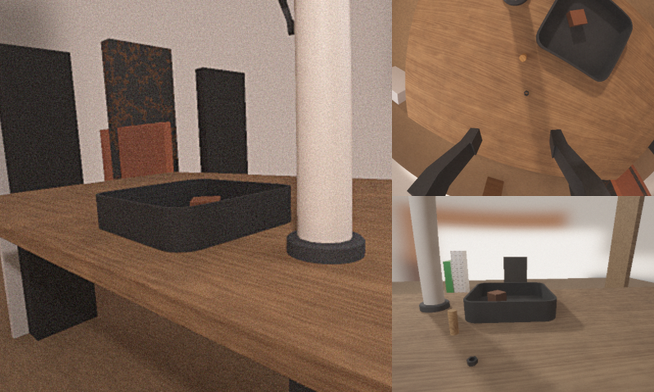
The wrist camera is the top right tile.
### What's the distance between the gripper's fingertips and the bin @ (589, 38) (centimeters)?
~39.9 centimeters

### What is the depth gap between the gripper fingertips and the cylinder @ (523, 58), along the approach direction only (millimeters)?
~264 millimeters

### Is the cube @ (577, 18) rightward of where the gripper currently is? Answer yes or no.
yes

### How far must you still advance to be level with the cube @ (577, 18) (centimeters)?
~27.1 centimeters

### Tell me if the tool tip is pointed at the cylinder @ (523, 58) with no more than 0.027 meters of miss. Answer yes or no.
no

